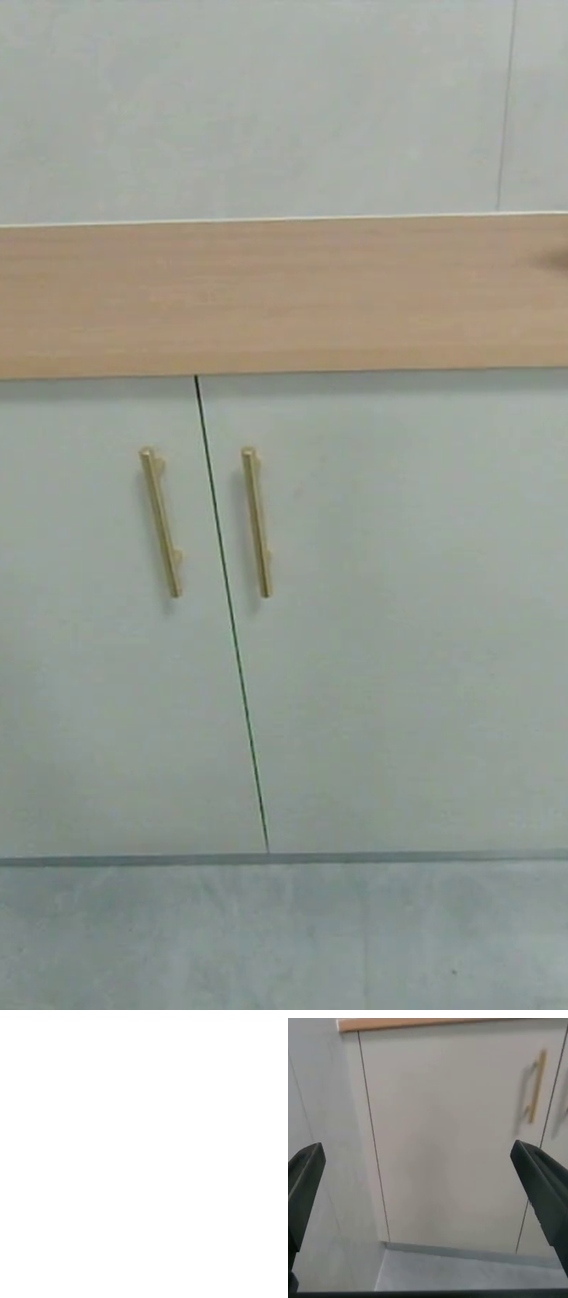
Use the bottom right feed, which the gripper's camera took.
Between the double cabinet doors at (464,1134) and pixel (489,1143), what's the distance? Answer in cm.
Roughly 6 cm
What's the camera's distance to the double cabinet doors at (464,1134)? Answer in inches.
Roughly 24 in
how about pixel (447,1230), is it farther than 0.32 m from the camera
Yes
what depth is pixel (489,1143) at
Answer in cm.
Roughly 63 cm
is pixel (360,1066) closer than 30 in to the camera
Yes
